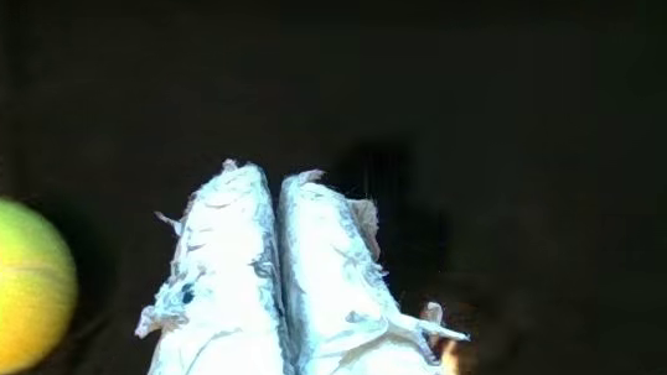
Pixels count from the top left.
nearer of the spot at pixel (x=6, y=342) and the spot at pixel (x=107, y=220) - the spot at pixel (x=6, y=342)
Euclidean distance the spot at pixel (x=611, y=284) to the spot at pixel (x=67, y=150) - 21 cm
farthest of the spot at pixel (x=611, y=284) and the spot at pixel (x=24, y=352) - the spot at pixel (x=611, y=284)
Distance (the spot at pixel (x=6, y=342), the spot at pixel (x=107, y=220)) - 7 cm
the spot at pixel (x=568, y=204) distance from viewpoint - 30 cm
